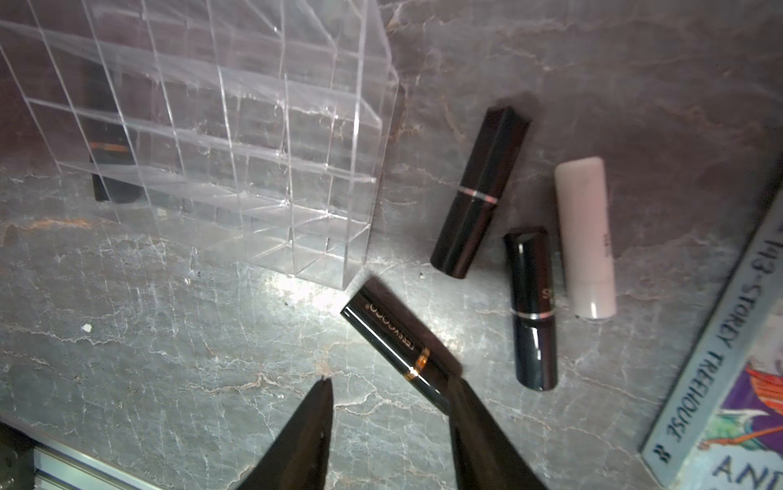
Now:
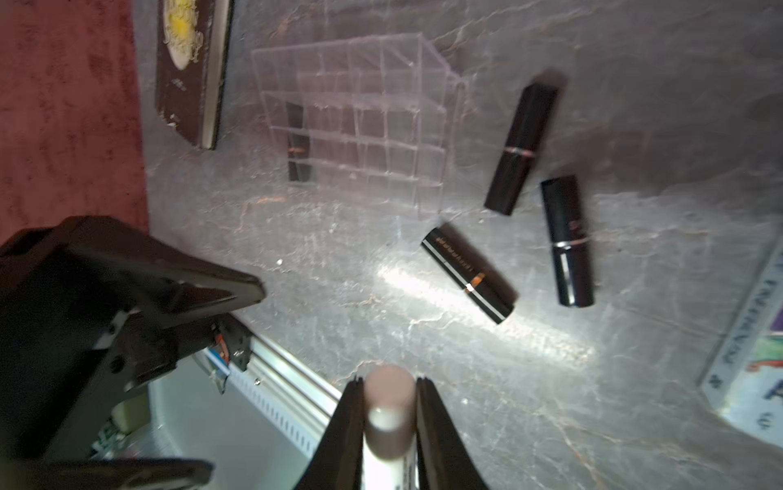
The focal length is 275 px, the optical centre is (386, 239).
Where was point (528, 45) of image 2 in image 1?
[488, 52]
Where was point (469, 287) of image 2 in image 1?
[412, 371]
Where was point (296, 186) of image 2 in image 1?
[114, 208]
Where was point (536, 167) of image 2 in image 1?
[496, 216]
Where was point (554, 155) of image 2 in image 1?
[515, 201]
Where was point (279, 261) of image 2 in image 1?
[86, 327]
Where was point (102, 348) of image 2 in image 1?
out of view
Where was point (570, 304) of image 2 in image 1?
[537, 388]
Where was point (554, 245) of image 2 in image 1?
[518, 315]
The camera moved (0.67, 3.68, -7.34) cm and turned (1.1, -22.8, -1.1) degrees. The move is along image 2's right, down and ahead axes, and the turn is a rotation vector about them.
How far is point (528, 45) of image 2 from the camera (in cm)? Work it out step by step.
In image 1: (488, 52)
Lens distortion: small, but non-square pixels can throw off triangulation
Depth by eye ≈ 17.7 cm
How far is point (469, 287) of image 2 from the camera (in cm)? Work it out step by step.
In image 1: (412, 371)
Lens distortion: small, but non-square pixels can throw off triangulation
Depth by eye ≈ 20.3 cm
